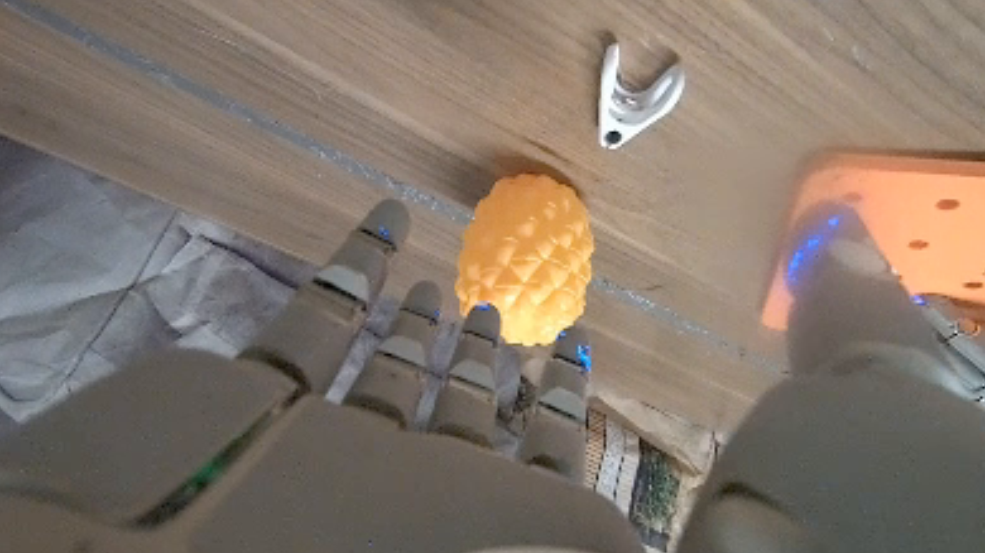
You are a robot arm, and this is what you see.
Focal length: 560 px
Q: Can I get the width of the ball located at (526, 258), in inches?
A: Best guess: 3.0 inches.
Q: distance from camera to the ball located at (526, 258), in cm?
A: 31.4 centimetres or so.
